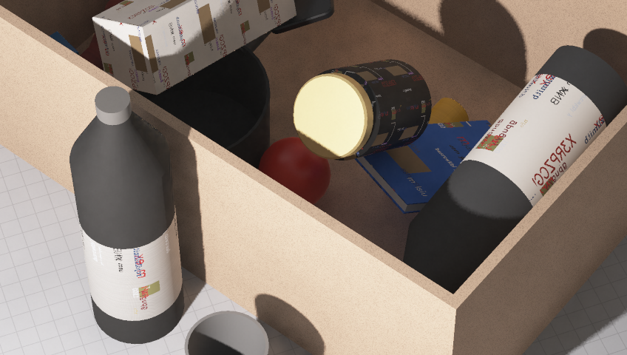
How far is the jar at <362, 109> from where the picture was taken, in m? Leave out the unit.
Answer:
1.88
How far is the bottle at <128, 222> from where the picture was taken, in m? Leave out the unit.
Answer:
1.83
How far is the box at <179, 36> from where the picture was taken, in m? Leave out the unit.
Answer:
1.98
